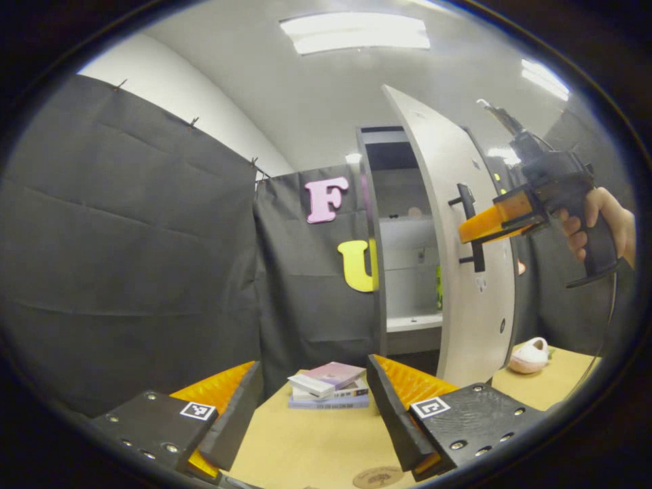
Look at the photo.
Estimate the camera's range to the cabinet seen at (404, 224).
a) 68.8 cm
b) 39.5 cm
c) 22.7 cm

a

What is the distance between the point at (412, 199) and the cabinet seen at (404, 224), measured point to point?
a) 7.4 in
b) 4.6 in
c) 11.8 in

b

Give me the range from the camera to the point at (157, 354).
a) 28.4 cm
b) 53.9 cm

b

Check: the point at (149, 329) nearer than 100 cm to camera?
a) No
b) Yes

b

